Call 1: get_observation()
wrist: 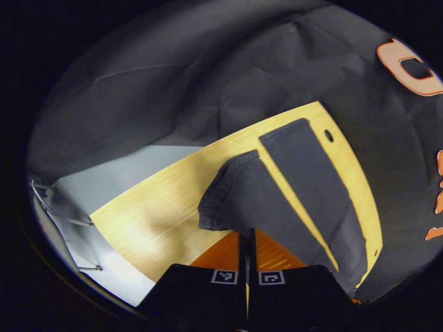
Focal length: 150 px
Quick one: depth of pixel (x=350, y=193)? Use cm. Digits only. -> 32.7
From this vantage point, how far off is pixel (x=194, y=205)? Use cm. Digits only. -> 19.5
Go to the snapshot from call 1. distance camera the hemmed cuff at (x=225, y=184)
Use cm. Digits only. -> 21.2
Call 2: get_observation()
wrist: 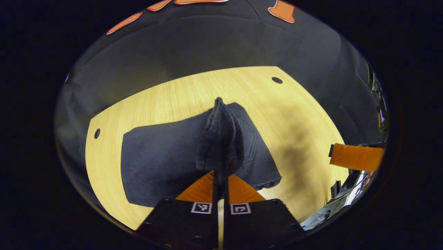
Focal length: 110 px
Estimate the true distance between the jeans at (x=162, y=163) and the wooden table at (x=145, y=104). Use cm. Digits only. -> 27.3
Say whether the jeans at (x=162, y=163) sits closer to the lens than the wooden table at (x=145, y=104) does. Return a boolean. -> true
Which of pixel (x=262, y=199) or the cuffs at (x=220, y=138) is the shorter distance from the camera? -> pixel (x=262, y=199)
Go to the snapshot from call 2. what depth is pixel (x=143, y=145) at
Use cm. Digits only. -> 23.2
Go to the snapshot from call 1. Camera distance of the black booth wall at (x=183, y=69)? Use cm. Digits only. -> 39.1
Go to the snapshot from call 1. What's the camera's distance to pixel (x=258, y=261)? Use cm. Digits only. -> 7.6
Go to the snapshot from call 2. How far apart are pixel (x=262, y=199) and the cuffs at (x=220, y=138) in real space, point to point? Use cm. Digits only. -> 14.7
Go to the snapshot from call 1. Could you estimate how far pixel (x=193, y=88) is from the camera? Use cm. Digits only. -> 51.7
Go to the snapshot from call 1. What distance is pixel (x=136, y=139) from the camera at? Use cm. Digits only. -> 67.9
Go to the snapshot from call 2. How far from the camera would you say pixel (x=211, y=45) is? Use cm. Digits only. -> 27.9
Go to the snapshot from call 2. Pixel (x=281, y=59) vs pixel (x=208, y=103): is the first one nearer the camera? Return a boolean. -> false
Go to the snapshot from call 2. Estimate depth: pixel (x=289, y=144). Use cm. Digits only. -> 26.5
